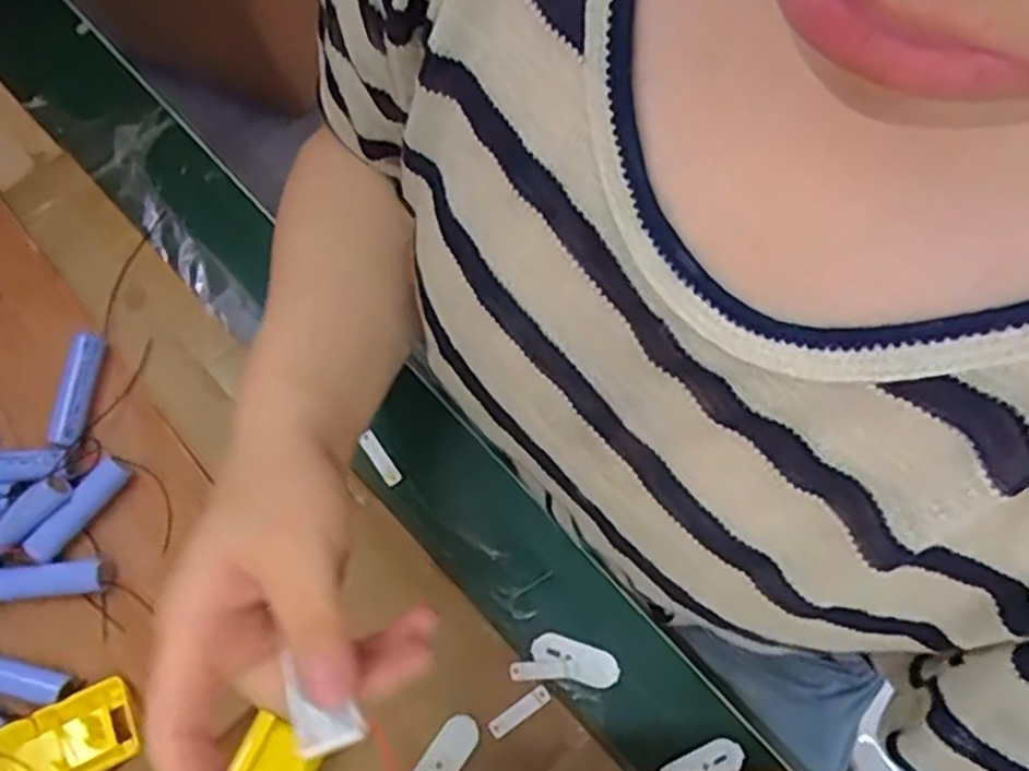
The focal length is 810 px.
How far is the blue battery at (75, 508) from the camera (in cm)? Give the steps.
Endpoints: (122, 463), (31, 560)
Actual size ≈ 7.5 cm
Size in pixels = √((122 − 31)² + (560 − 463)²) = 133 px
Distance from the camera = focal length × actual size / size in pixels = 810 × 7.5 / 133 = 45.7 cm
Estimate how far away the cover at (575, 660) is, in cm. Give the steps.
Endpoints: (531, 645), (620, 676)
Actual size ≈ 5.4 cm
Size in pixels = √((620 − 531)² + (676 − 645)²) = 94 px
Distance from the camera = focal length × actual size / size in pixels = 810 × 5.4 / 94 = 46.5 cm
